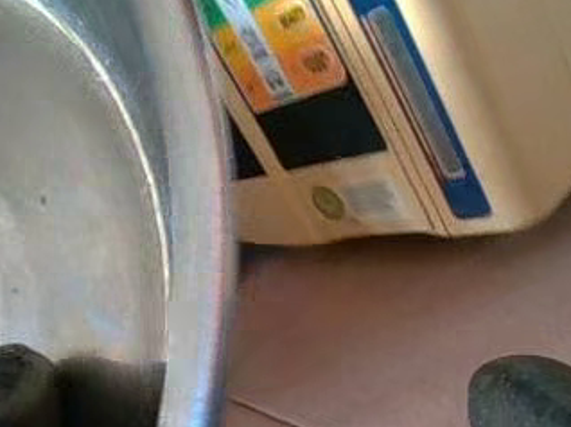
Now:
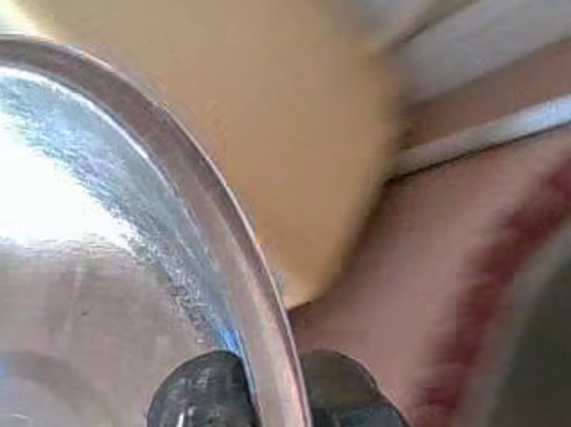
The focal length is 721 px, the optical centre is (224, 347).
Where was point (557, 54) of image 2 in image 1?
out of view
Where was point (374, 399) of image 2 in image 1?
on the gripper
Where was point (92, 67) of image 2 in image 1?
out of view
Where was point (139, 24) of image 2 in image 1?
out of view
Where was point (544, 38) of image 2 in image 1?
out of view
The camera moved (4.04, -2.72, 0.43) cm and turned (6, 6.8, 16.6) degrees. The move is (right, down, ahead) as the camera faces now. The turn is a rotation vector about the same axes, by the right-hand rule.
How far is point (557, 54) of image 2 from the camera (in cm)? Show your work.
Match in image 1: out of view, so can't triangulate
Depth ~ 31.0 cm
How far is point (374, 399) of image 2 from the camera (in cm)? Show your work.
Match in image 1: it moves with the camera, so can't triangulate
Depth ~ 7.8 cm
